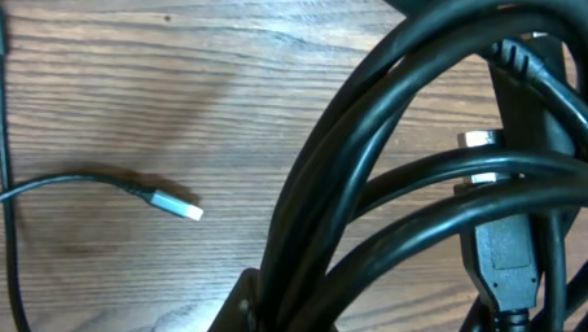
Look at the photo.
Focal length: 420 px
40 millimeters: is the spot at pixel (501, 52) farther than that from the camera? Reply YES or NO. YES
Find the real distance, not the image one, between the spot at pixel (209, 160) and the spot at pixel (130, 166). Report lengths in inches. I get 1.7 inches.
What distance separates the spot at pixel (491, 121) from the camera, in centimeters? It's about 26.8 centimeters away.
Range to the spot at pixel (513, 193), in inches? The spot at pixel (513, 193) sits about 3.0 inches away.
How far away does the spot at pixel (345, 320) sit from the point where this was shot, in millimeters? 274 millimeters.
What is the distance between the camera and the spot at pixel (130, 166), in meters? About 0.228 meters.
